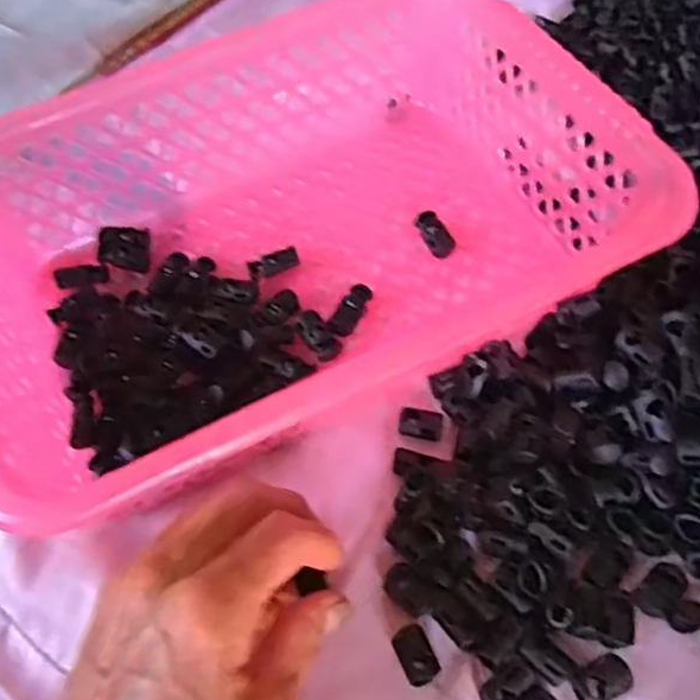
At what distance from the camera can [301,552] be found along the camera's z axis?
258 millimetres

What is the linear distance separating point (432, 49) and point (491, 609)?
30.0cm

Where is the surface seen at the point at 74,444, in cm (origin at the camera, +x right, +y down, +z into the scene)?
(-12.1, 4.1, 32.9)

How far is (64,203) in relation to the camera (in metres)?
0.39

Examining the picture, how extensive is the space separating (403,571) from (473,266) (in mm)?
166

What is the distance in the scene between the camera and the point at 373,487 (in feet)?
1.06

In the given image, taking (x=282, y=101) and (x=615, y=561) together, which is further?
(x=282, y=101)

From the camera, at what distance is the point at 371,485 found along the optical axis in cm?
32.5

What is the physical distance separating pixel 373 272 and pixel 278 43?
0.13 m

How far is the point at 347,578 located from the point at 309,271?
0.524 feet

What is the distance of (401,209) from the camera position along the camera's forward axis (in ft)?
1.34

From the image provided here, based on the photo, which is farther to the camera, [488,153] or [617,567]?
[488,153]

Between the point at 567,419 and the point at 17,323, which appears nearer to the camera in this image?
the point at 567,419

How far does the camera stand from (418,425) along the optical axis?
331 millimetres

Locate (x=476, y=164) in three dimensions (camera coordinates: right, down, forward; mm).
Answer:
(71, -105, 424)

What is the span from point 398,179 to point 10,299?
0.21m

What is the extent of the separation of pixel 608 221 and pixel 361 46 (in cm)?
16.8

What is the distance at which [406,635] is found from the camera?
280 millimetres

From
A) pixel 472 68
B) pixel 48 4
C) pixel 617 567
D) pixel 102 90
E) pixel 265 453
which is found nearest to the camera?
pixel 617 567

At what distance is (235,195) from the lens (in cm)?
41.6

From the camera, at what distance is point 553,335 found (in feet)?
1.10

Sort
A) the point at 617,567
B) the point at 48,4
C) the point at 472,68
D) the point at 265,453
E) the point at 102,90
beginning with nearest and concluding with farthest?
the point at 617,567, the point at 265,453, the point at 102,90, the point at 472,68, the point at 48,4

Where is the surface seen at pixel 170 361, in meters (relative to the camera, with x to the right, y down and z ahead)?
(-0.083, 0.005, 0.348)
